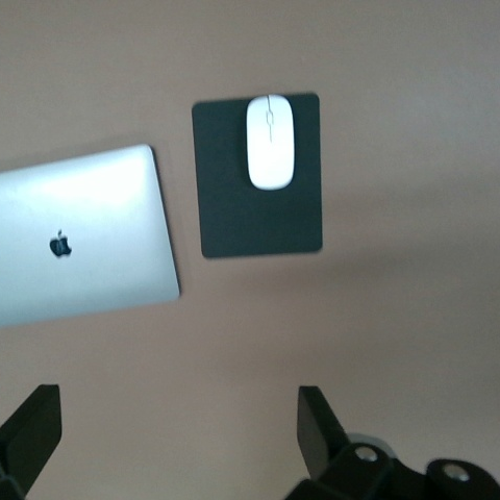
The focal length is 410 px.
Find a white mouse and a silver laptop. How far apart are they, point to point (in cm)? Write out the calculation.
White mouse: at (269, 111), depth ~ 50.3 cm
Silver laptop: at (63, 239), depth ~ 55.8 cm
Offset in the image plane ~ 31.8 cm
Depth offset = 55.8 - 50.3 = 5.5 cm
Total distance = sqrt(offset in the image plane**2 + depth offset**2) = sqrt(31.8**2 + 5.5**2) = 32.3 cm
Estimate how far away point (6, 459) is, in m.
0.112
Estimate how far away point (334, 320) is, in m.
0.568
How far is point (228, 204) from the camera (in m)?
0.547
